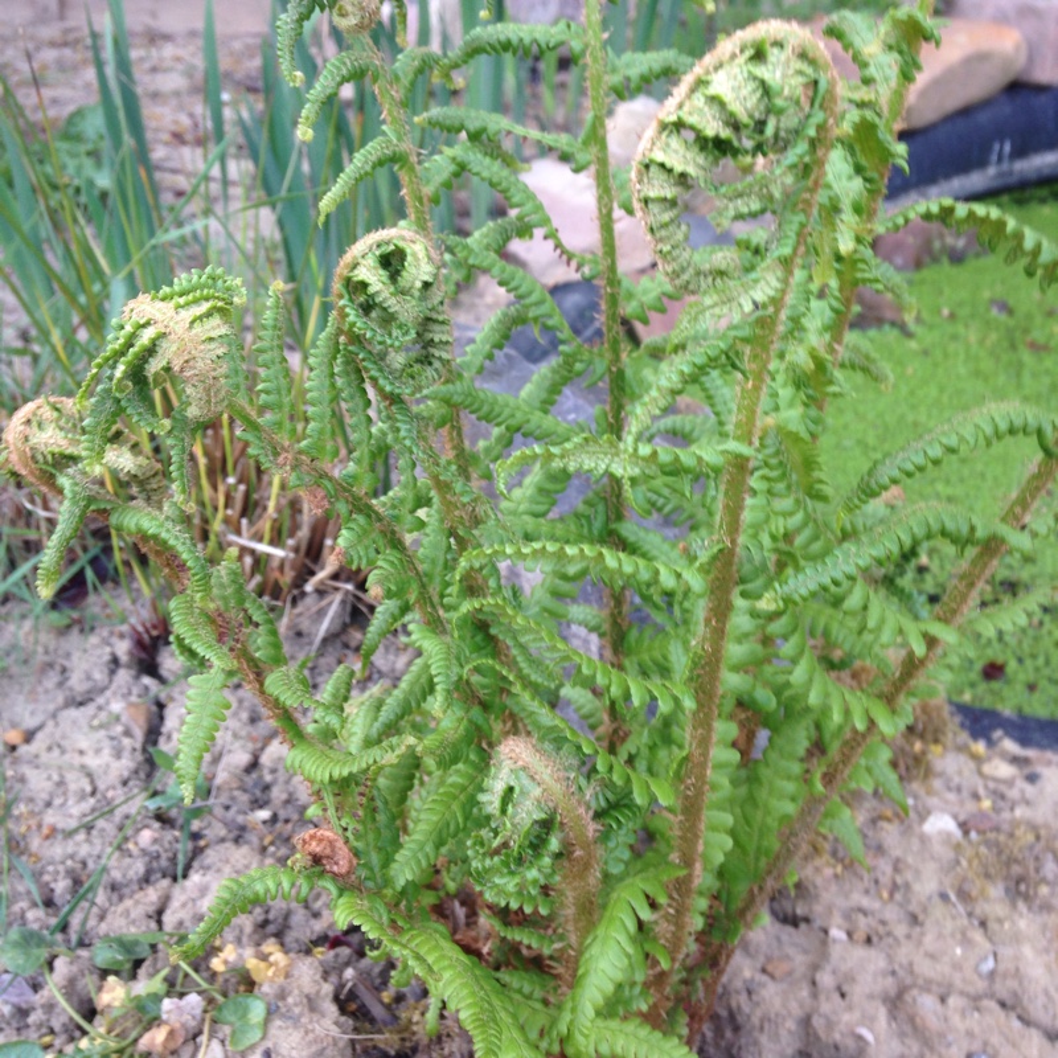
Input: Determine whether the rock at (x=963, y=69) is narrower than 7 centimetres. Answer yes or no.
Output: No.
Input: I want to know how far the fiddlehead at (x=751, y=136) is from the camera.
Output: 57.4 centimetres.
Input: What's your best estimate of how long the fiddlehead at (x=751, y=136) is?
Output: 10.4 centimetres.
